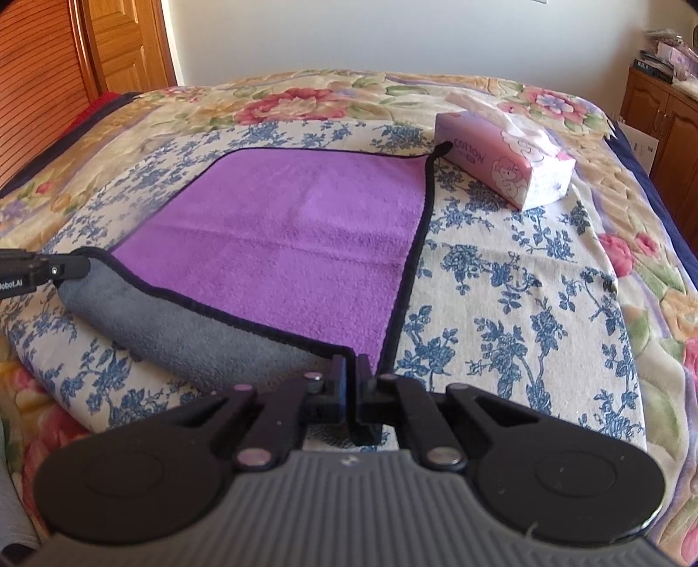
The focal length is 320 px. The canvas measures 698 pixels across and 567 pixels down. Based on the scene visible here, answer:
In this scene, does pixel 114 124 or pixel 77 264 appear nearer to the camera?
pixel 77 264

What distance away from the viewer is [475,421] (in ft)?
0.221

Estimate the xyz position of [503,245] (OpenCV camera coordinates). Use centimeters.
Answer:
(13.3, -3.5, 25.9)

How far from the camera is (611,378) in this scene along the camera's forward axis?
16.4cm

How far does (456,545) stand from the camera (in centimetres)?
3.4

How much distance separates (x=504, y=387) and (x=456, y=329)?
1.95 inches

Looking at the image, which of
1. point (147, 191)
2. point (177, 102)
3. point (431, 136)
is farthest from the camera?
point (177, 102)

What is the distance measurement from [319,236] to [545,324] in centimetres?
18.9

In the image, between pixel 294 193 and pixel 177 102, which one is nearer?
pixel 294 193

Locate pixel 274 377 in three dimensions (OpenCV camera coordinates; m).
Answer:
(-0.039, 0.046, 0.156)

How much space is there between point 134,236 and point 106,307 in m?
0.117

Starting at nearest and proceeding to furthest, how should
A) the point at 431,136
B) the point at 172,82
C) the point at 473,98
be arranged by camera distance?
1. the point at 473,98
2. the point at 431,136
3. the point at 172,82

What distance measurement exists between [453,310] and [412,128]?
0.324 meters

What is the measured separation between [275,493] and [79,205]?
24.82 inches

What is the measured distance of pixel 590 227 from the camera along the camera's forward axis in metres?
0.264

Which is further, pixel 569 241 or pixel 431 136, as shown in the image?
pixel 431 136

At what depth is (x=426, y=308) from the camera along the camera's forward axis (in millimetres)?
215

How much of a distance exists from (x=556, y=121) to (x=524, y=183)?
50.3 centimetres

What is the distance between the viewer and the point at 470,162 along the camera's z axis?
1.081 ft

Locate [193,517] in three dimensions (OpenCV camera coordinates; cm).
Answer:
(-2.5, 3.7, 3.7)

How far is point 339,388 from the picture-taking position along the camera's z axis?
9.7 cm

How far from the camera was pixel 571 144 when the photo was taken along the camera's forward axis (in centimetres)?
48.2

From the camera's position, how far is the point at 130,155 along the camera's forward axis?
0.523 m
